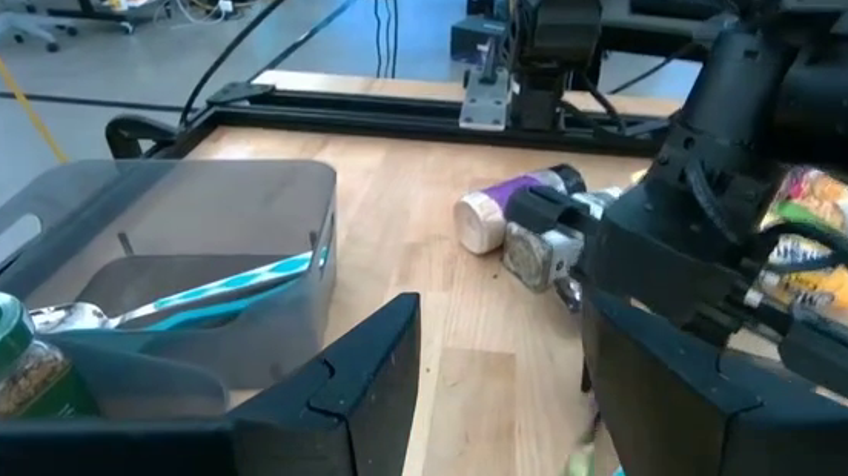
Distance from the claw tips to the green-lidded jar near (19, 381) is estimated at 8.1 inches.
